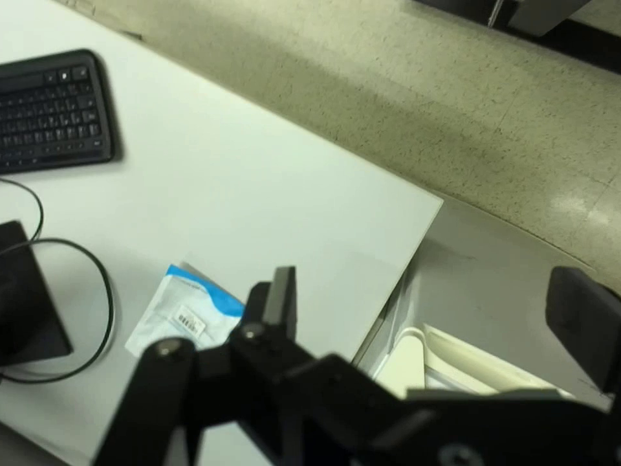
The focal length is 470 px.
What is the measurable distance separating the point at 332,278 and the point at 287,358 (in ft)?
1.89

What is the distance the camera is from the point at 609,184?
1181 millimetres

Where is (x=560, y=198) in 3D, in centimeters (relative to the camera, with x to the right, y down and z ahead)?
(66.4, -9.2, 122.9)

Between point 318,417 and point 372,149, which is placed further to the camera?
point 372,149

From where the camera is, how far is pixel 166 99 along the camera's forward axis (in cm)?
69.3

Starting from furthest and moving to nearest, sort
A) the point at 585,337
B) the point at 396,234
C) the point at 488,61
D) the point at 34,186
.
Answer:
the point at 488,61 → the point at 34,186 → the point at 396,234 → the point at 585,337

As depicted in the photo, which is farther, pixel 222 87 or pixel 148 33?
pixel 148 33

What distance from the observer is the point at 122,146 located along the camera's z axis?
0.73m

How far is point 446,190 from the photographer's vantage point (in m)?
1.33

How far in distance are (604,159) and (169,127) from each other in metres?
1.06

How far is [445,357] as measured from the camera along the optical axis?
1.669 ft

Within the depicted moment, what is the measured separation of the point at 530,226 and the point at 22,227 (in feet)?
3.85

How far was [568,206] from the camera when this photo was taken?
1225 millimetres

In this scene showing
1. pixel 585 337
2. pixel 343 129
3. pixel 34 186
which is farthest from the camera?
pixel 343 129

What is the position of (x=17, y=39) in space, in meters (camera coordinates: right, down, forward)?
(-0.441, -0.292, 0.743)

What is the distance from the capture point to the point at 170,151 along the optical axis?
0.71 m

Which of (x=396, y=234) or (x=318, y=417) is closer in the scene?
(x=318, y=417)

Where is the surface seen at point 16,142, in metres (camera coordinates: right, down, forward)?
(-0.457, -0.142, 0.767)

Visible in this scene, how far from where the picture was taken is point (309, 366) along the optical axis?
0.318ft

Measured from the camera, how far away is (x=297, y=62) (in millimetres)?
1409

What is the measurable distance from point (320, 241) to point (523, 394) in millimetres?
573

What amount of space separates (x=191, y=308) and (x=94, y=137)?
295 millimetres

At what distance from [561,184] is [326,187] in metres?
0.86
